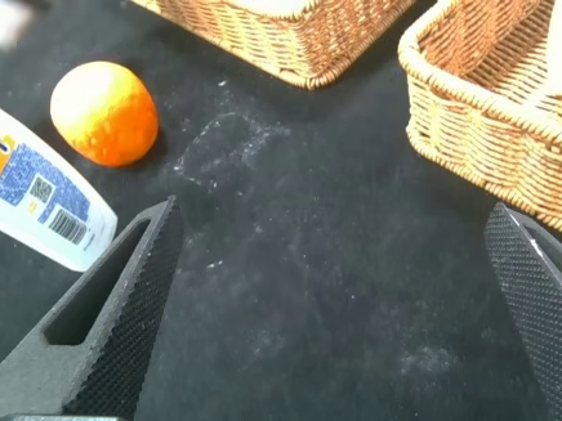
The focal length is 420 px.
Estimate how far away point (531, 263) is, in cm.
9.9
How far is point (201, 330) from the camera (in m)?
0.251
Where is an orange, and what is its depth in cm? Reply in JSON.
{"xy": [106, 113], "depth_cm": 30.0}
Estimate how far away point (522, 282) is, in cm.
10.4
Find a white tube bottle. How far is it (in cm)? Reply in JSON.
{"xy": [3, 174], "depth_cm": 23.4}
